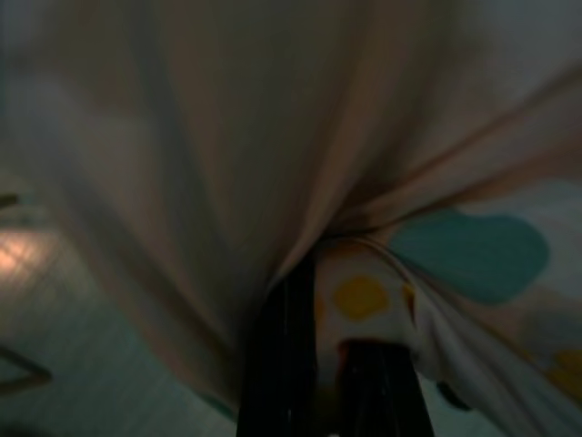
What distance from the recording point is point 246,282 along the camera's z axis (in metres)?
0.077

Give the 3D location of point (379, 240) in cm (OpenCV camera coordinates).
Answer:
(2.0, 0.5, 8.6)

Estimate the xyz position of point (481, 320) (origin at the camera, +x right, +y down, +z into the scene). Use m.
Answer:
(0.041, 0.022, 0.081)

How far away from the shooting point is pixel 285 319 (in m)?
0.069

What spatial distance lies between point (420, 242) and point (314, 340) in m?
0.036

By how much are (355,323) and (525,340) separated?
40mm

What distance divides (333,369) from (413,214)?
4.0 centimetres

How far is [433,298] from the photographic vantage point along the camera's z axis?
0.077 m

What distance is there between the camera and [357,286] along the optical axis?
75 mm

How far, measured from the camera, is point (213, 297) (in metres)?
0.076

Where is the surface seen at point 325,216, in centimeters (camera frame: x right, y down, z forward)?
(0.7, 0.0, 8.3)

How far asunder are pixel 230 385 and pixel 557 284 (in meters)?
0.073

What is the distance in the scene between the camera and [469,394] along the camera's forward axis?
2.86 inches

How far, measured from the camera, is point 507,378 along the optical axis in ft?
0.234

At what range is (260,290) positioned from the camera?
0.257 feet

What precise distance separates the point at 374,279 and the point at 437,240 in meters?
0.020

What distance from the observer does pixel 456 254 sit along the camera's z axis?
8.3cm

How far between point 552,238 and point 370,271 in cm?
4.0
